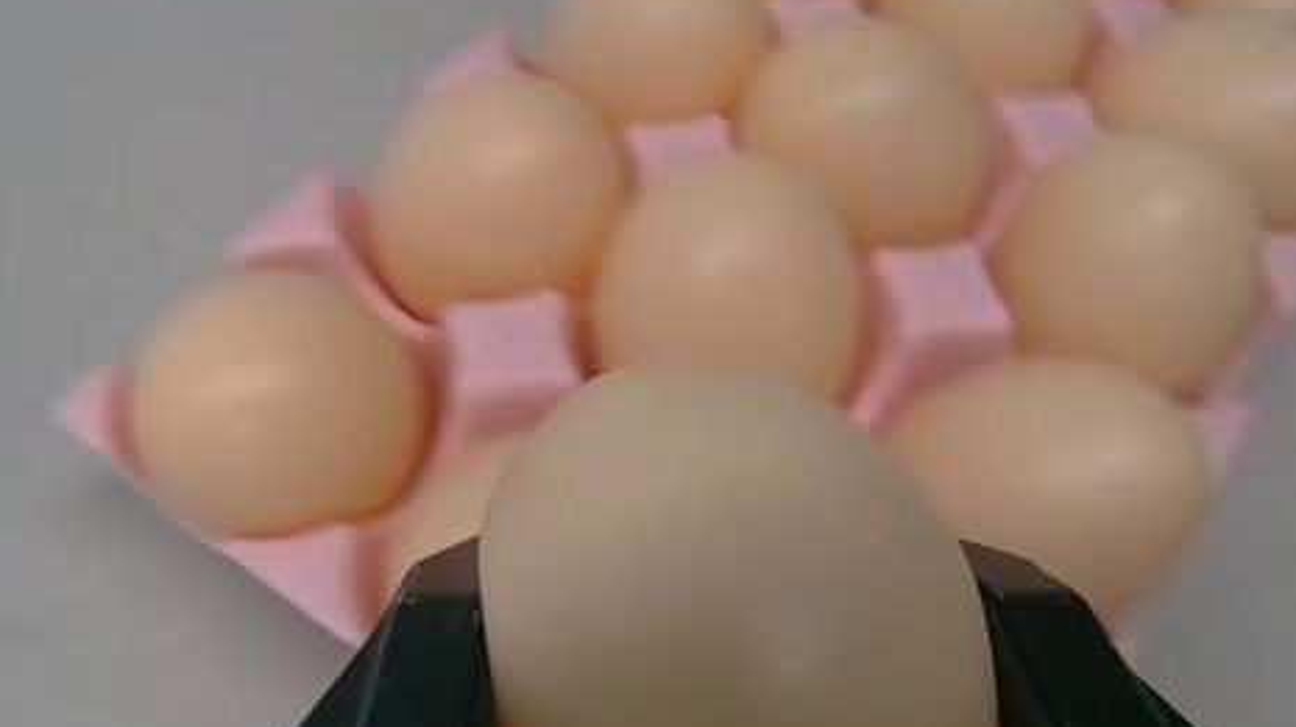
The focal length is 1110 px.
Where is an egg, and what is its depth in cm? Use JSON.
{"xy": [734, 625], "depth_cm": 7.0}
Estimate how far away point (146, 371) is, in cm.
14.2
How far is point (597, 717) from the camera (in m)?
0.07
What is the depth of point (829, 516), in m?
0.07
